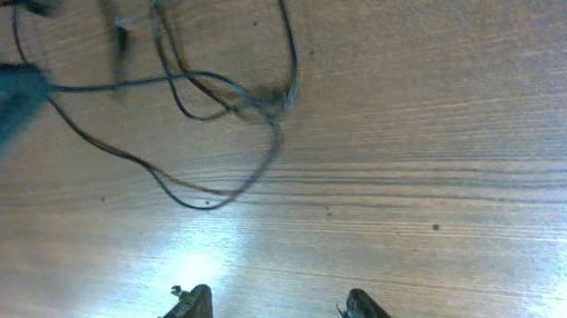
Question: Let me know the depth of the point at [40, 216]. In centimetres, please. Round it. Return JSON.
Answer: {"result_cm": 50}

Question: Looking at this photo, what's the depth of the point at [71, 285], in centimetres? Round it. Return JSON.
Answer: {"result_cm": 52}

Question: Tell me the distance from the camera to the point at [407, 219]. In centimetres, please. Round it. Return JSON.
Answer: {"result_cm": 27}

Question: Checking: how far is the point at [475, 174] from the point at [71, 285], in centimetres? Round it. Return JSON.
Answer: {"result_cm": 54}

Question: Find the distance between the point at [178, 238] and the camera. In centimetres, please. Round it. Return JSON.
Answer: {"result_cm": 39}

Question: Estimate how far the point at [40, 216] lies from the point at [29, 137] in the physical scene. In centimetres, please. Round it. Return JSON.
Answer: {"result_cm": 12}

